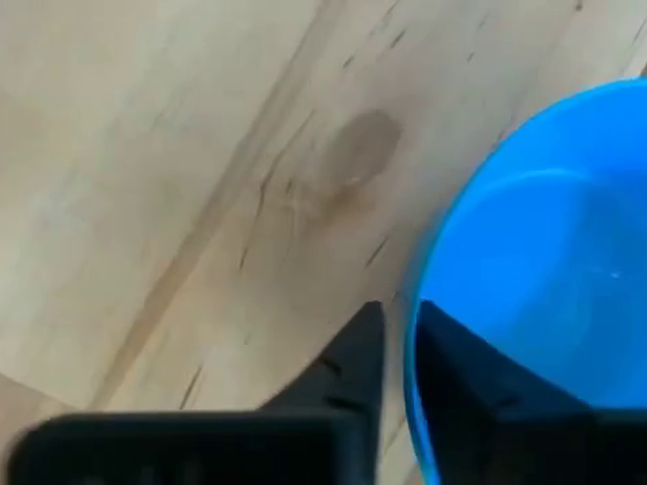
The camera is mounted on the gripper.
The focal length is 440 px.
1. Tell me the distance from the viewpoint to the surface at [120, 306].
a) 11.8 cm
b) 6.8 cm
a
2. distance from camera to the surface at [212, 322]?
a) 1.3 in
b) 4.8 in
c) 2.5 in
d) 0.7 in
b
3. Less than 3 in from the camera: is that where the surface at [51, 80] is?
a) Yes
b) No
b
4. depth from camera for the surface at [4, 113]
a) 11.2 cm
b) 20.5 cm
a
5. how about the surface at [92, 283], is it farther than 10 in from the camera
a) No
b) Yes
a
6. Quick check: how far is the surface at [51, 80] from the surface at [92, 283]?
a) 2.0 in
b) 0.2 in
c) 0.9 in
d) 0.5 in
a
